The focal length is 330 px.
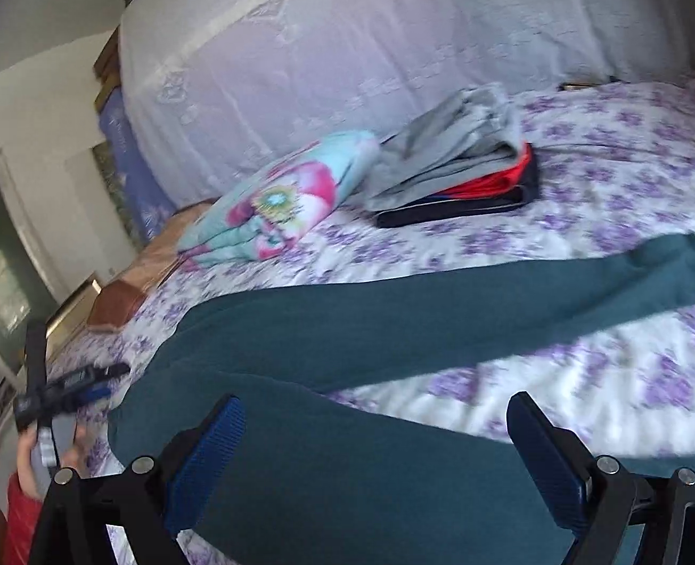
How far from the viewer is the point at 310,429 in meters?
0.227

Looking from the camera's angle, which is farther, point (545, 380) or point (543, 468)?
point (545, 380)

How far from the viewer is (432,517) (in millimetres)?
139

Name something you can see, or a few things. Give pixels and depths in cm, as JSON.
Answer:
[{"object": "bed", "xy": [641, 197], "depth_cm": 29.4}]

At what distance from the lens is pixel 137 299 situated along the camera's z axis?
722mm

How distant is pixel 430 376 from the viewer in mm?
236

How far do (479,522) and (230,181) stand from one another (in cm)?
116.8

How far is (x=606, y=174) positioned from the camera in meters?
0.366

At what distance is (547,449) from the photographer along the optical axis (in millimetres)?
69

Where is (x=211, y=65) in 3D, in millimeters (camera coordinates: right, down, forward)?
(-435, -674, 791)

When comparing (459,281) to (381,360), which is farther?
(459,281)

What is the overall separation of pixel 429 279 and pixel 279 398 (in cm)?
19.6

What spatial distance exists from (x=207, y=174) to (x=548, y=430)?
123.1 cm

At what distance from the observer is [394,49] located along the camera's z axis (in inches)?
24.86

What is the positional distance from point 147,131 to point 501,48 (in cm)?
119.3

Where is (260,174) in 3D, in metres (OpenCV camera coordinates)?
(-0.245, -0.302, 0.858)

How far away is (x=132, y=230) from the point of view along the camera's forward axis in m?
1.584

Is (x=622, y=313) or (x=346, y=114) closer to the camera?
(x=622, y=313)
